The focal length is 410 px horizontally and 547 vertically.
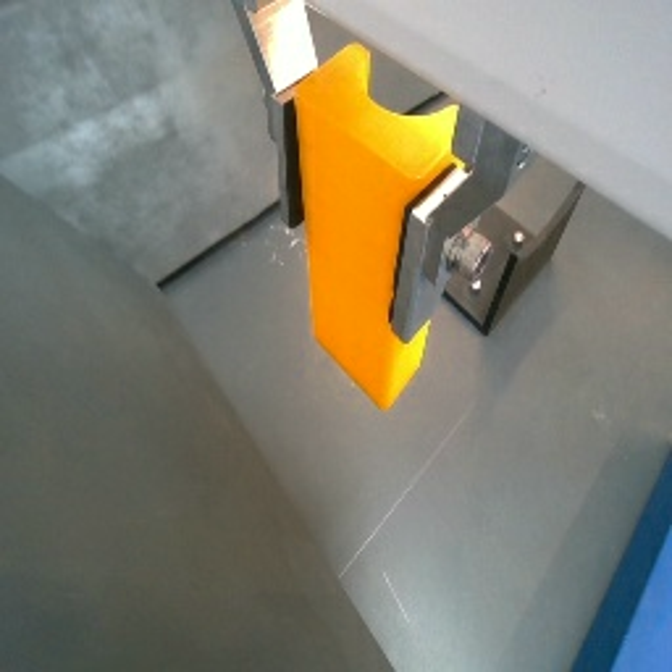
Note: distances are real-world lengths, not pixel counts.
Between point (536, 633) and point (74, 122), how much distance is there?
0.458 m

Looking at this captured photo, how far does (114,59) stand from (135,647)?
0.364m

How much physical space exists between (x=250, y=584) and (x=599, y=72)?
214 millimetres

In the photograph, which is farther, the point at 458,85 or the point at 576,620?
the point at 576,620

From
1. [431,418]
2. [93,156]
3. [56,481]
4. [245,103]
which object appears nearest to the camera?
[56,481]

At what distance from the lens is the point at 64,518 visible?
0.169 m

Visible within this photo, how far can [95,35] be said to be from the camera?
0.357m

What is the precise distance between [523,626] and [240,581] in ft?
0.612

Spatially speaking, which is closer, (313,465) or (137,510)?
(137,510)

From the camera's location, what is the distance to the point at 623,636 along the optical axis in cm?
22.1

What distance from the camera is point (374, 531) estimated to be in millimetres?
290

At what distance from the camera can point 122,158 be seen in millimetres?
364

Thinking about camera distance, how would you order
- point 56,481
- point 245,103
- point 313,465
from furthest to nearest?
1. point 245,103
2. point 313,465
3. point 56,481

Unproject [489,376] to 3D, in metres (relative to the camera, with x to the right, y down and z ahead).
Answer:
(0.139, 0.024, 0.353)

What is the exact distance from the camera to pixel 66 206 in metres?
0.344

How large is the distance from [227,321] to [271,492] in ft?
0.455

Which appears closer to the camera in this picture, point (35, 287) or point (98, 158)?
point (35, 287)

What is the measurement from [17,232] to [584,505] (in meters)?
0.432

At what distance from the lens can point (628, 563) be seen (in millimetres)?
270

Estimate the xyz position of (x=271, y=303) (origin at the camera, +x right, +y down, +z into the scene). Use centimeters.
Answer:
(-5.2, -2.5, 38.3)

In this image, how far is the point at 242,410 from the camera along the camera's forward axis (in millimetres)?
331

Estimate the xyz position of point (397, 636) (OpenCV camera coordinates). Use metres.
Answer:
(0.044, 0.142, 0.259)

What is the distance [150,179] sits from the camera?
37.5 cm
